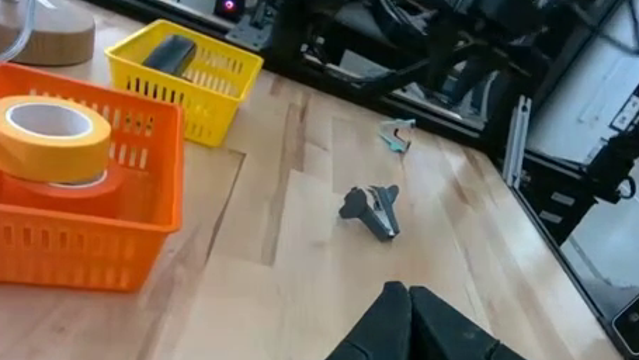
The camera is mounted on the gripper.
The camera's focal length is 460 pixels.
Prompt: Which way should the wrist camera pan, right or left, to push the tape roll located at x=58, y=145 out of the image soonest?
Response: right

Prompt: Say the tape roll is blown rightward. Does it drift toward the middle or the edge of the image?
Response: the middle

